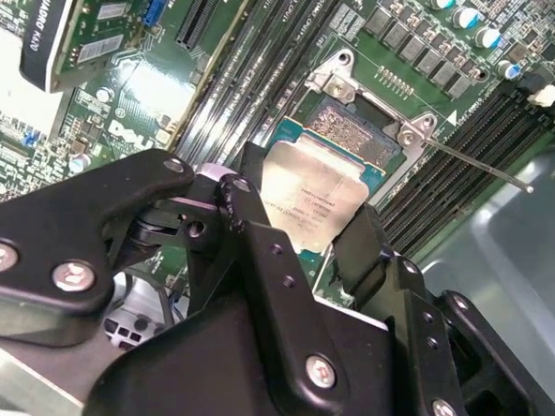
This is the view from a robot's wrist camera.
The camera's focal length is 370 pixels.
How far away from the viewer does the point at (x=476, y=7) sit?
169 mm.
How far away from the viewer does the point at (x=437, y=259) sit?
234 mm.
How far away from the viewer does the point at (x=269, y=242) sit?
87 mm.
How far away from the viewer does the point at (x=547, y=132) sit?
195 mm.
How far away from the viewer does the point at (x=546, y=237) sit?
181 mm.
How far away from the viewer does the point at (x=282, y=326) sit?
65 mm.
